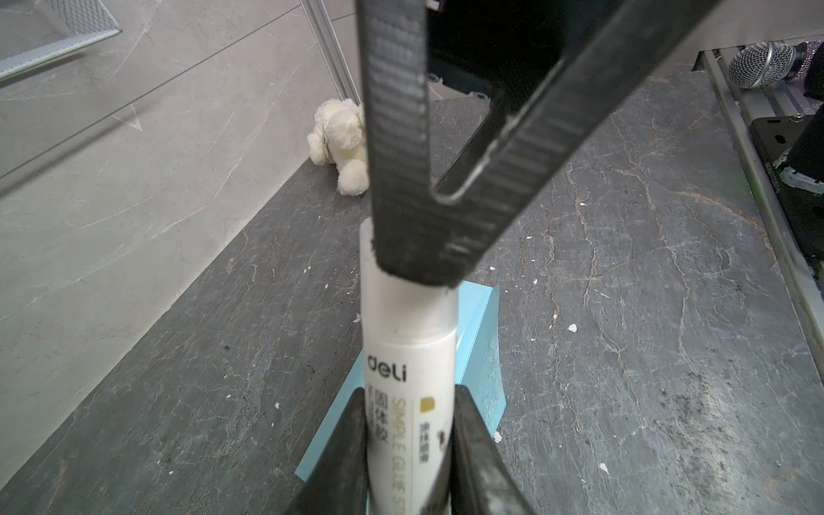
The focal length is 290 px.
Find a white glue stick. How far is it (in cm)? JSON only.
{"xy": [410, 356], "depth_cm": 6.6}
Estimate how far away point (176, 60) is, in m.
0.460
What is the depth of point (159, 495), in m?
0.275
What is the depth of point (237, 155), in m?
0.554
